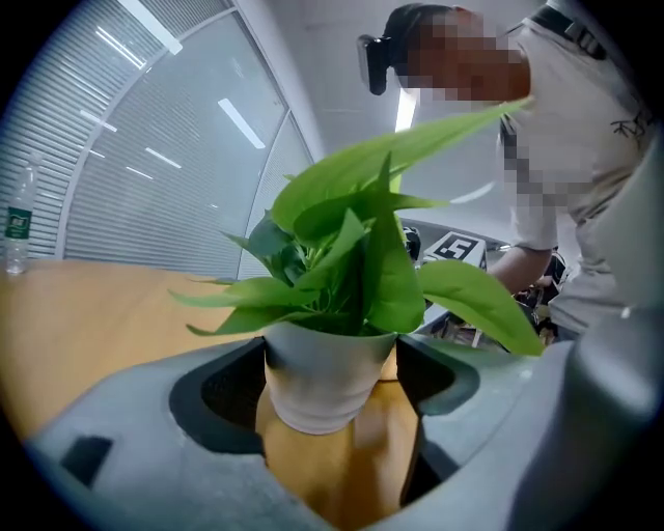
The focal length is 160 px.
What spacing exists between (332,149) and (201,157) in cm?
278.0

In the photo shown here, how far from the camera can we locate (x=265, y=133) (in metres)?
1.053

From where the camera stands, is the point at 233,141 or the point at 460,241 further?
the point at 233,141

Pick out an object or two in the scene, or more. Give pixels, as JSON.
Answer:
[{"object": "white flower pot", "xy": [321, 363]}, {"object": "clear water bottle", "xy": [16, 224]}]

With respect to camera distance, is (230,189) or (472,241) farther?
(230,189)

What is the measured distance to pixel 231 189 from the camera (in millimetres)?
926

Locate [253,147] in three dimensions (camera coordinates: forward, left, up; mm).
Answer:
(997, 628, 903)

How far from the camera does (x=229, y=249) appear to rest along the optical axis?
1.030 m

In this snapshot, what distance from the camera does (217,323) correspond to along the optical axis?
0.225 meters

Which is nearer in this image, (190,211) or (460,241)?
(460,241)

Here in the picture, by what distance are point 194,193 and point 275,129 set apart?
3.324 feet

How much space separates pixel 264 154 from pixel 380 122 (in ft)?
6.821

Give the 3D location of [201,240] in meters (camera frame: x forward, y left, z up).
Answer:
(0.785, 0.798, 0.133)

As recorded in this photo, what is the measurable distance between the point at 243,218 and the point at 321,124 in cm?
214.5

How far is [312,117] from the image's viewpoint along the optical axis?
1.730 metres

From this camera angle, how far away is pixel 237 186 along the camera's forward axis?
37.89 inches

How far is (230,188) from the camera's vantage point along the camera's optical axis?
2.997 feet

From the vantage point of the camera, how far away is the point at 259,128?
3.201 feet
